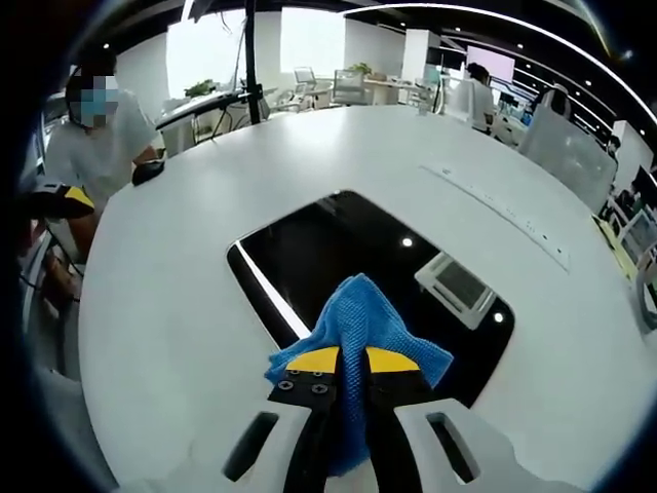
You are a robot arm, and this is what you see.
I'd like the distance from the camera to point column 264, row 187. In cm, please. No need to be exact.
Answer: 28 cm.
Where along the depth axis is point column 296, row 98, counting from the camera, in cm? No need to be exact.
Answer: 334 cm.
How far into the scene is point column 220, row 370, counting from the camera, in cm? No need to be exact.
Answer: 12 cm.
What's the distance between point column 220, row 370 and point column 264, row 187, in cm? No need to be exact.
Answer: 23 cm.
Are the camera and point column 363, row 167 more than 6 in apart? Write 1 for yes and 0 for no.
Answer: 1
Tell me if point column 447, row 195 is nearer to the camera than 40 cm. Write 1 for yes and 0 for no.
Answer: 1
